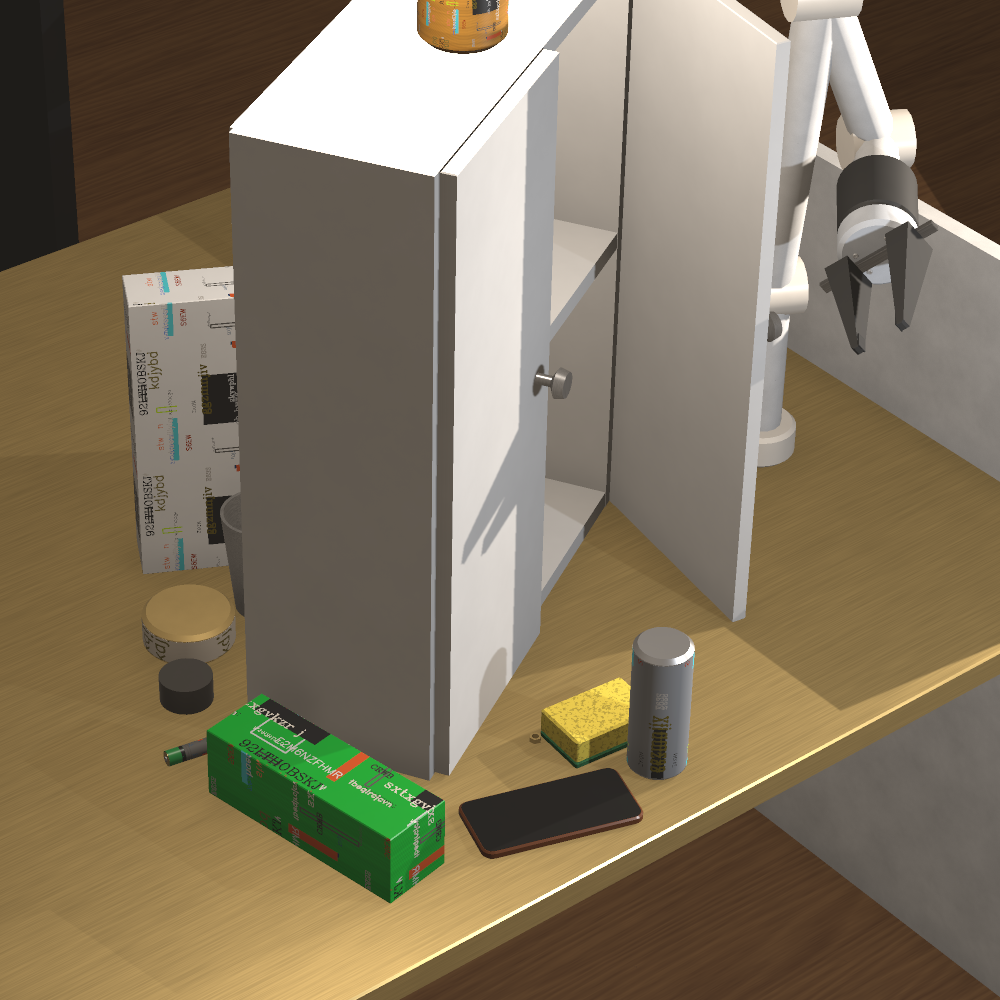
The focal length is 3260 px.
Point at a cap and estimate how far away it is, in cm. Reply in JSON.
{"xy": [186, 686], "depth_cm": 289.4}
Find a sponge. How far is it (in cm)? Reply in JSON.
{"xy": [589, 723], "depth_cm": 285.6}
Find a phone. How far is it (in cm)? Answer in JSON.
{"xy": [550, 813], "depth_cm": 279.1}
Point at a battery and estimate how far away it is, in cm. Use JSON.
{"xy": [185, 752], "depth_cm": 284.1}
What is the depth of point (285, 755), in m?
2.750
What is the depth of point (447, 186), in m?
2.499
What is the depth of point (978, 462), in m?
3.238
